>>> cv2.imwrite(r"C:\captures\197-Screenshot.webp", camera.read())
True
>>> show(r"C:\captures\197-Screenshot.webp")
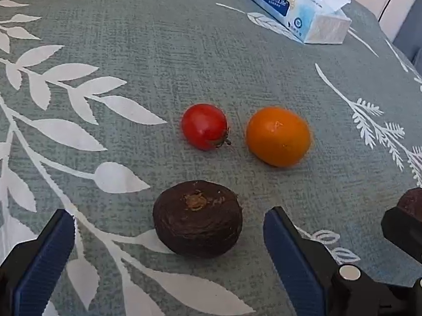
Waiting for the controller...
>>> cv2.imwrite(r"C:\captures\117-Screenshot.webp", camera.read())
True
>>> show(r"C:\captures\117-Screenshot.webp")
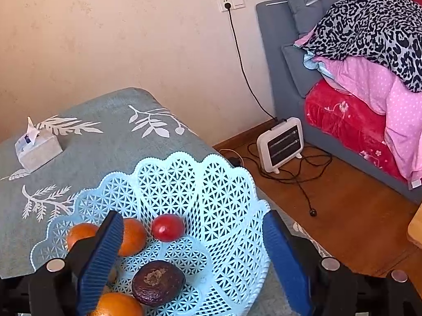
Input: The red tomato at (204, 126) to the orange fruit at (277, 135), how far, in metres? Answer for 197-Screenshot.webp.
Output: 0.044
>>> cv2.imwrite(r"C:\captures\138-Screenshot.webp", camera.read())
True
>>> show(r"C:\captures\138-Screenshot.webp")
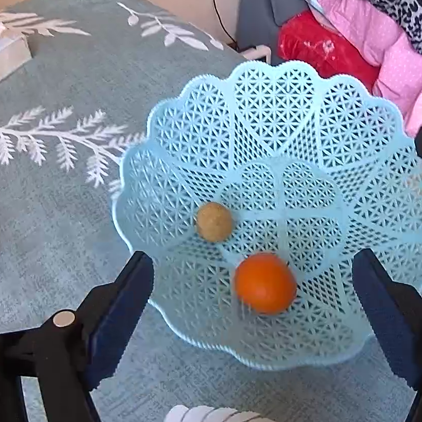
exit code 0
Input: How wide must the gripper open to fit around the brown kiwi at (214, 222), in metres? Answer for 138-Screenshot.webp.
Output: 0.027
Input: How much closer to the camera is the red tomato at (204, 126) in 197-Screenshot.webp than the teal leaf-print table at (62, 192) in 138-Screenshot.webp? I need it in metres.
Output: 0.057
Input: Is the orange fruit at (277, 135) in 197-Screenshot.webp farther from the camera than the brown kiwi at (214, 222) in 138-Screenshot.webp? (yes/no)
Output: No
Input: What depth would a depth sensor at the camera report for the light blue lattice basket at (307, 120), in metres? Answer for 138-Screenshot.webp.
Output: 0.269
